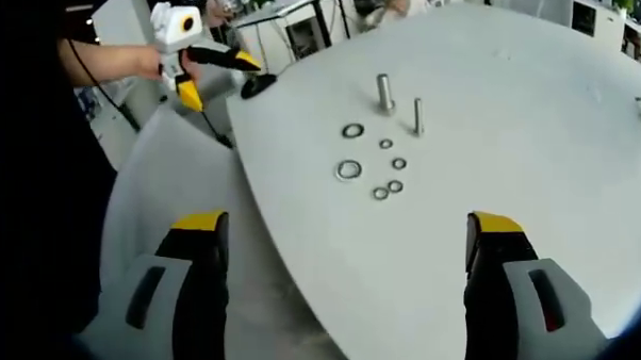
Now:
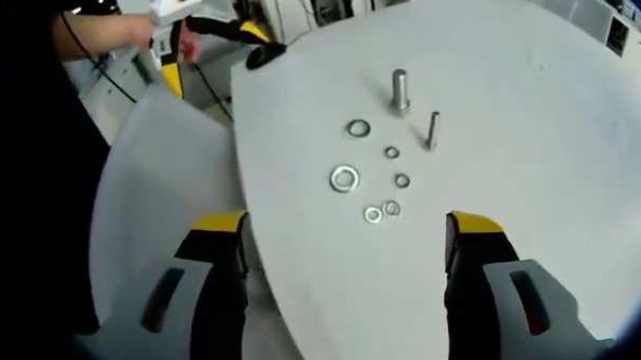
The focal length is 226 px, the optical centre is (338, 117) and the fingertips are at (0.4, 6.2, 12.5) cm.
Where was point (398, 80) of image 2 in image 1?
[382, 83]
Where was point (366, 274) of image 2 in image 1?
[382, 245]
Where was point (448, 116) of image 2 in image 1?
[431, 106]
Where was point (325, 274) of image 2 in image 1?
[343, 253]
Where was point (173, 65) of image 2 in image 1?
[188, 82]
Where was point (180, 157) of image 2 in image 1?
[191, 172]
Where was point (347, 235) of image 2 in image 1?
[358, 215]
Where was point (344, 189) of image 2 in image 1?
[349, 178]
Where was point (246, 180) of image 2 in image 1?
[257, 192]
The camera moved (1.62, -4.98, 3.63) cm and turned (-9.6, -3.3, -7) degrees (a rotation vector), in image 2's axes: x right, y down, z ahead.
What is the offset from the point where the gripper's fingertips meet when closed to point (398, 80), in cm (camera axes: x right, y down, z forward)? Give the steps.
Match in image 1: (382, 83)
Lens distortion: small
Corrected for the turn = (382, 83) rotated by (9.6, 3.3, 7) degrees = (404, 49)
Shift in y = 49 - 80 = -31 px
Pixels from centre = 49 - 117 = -68 px
Depth = (focal length * move down - pixels from centre * move ahead) / shift = (226 * (-4.98) - (-68) * 3.63) / (-31) = (-1125.48 - (-246.84)) / (-31) = -878.64 / (-31) = 28.3 cm
Right of the camera ≈ 7.8 cm
Down from the camera ≈ -4.8 cm
Offset = (right, down, depth) - fingertips = (7.8, -4.8, 28.3) - (0.4, 6.2, 12.5) = (7.4, -11.0, 15.8) cm
Is that point where the fingertips would close? no
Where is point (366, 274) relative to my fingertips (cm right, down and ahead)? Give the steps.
Match in image 1: (382, 245)
Lens distortion: too large to triangulate
Depth by eye ≈ 17.7 cm
Right of the camera ≈ 2.7 cm
Down from the camera ≈ 15.0 cm
Offset = (right, down, depth) - fingertips = (2.7, 15.0, 17.7) - (0.4, 6.2, 12.5) = (2.3, 8.8, 5.2) cm
Is that point where the fingertips would close? no
